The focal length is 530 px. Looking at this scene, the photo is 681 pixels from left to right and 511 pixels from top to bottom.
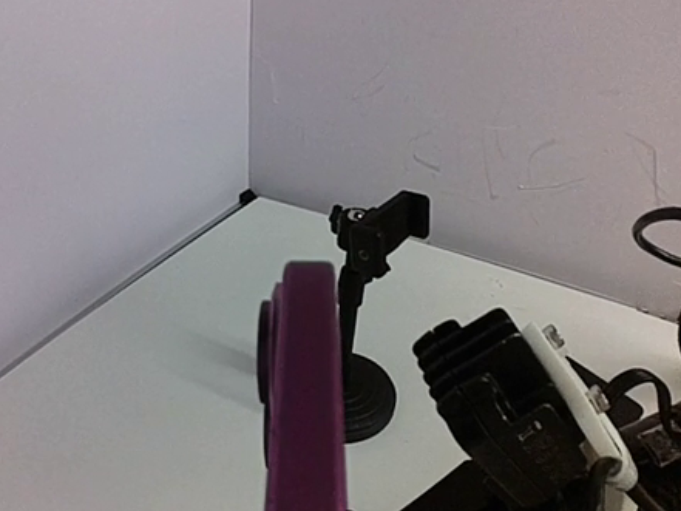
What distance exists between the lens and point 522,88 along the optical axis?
2.156 feet

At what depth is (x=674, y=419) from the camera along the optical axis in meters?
0.17

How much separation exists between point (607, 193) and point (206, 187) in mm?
597

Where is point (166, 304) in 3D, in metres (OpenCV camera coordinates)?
(-0.209, 0.059, 0.604)

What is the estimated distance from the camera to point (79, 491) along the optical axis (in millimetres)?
371

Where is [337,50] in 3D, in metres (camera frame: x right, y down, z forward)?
(-0.001, -0.304, 0.738)

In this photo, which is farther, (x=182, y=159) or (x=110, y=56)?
(x=182, y=159)

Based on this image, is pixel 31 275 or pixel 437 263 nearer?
pixel 31 275

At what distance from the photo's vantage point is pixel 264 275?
67.3cm

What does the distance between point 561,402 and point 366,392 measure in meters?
0.39

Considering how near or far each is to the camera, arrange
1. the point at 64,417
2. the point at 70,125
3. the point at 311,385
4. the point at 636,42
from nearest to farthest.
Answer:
the point at 311,385
the point at 64,417
the point at 70,125
the point at 636,42

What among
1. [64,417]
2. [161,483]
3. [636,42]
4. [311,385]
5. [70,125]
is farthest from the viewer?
[636,42]

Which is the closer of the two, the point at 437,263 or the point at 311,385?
the point at 311,385

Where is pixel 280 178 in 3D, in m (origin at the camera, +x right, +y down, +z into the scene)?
(-0.102, -0.131, 0.882)

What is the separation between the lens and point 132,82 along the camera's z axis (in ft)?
1.91

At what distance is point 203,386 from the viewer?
496 millimetres

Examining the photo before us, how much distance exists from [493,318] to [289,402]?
5.7cm

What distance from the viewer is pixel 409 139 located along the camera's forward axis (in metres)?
0.76

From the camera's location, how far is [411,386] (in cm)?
52.1

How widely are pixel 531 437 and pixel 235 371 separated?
44.7 cm

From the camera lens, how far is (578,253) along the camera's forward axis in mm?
723

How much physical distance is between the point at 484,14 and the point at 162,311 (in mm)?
558

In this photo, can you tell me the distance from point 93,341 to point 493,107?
0.59m
